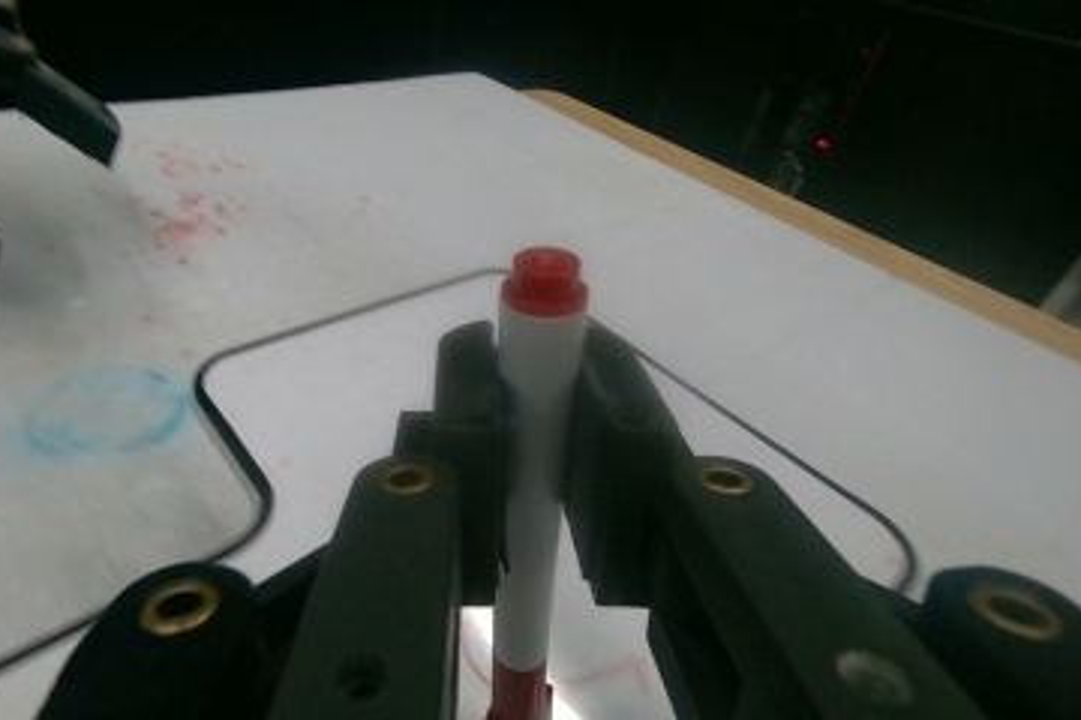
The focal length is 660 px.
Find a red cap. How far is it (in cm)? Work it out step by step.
Location: (542, 289)
Edge pixels: (505, 282), (584, 282)
Apparent span = 584 - 505 = 79 px
Real span ≈ 1.0 cm
Depth = focal length × real span / apparent span = 660 × 1.0 / 79 = 8.4 cm
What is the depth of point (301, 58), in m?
1.03
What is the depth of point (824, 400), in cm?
27.1
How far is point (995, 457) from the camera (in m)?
0.26
